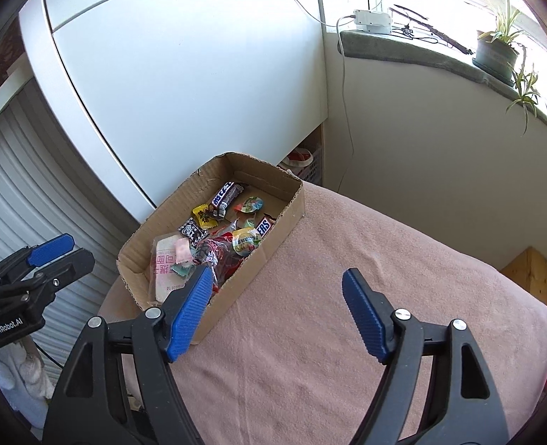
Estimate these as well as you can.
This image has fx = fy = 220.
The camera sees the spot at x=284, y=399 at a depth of 18.8 centimeters.
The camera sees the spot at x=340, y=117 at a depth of 65.4 centimeters.
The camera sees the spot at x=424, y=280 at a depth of 23.3 centimeters.
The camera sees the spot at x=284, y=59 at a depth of 41.5 centimeters.
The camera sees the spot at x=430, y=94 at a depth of 38.8 centimeters.
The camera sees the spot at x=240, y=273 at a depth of 23.7 centimeters.
